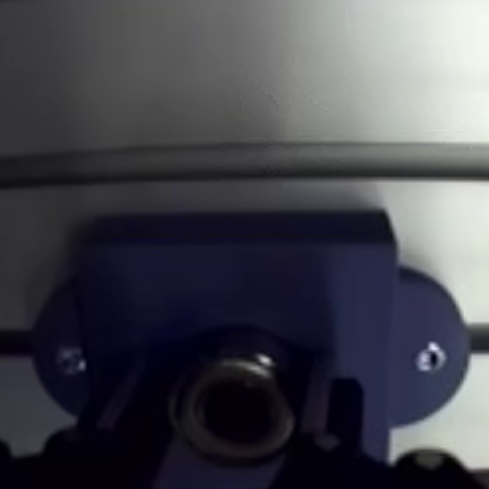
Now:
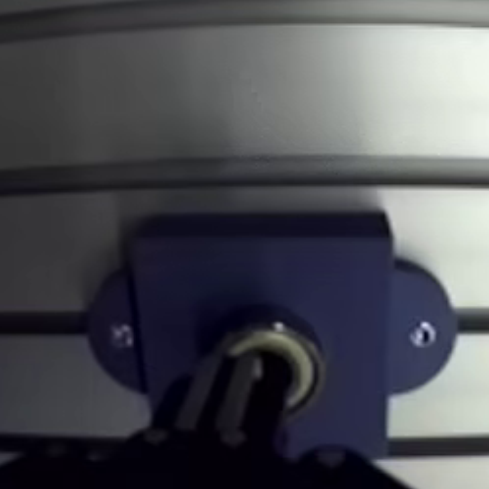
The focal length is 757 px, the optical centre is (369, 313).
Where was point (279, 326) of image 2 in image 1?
[256, 354]
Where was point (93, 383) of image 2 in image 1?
[39, 411]
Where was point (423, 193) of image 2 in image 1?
[430, 188]
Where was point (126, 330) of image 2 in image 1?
[76, 353]
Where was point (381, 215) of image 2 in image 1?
[382, 214]
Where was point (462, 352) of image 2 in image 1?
[474, 377]
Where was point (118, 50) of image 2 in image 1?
[57, 16]
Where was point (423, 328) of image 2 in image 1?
[430, 350]
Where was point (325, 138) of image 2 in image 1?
[307, 120]
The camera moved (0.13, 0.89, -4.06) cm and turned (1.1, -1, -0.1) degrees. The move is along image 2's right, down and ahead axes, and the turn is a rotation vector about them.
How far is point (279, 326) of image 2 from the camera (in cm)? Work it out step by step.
In image 1: (256, 354)
Lens distortion: small
Corrected for the turn = (256, 354) rotated by (-1.1, 1, 0.1) degrees = (269, 368)
Parallax in y = 368 - 326 = 42 px
Pixels from centre = 368 - 313 = 55 px
Depth = (focal length * move down - pixels from centre * move ahead) / parallax = (757 * 0.89 - 55 * (-4.06)) / 42 = (673.73 - (-223.3)) / 42 = 897.03 / 42 = 21.4 cm
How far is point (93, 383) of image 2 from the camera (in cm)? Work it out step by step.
In image 1: (39, 411)
Lens distortion: too large to triangulate
Estimated depth ≈ 25.2 cm
